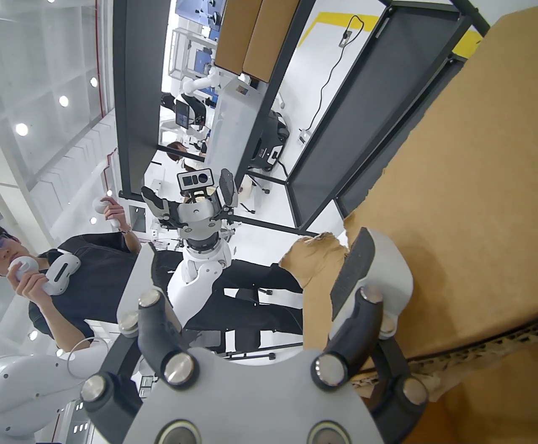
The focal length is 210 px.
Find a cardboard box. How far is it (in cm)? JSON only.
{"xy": [275, 16], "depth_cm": 34.8}
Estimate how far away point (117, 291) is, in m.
0.721
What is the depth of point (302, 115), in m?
1.647
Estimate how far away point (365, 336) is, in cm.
6.3
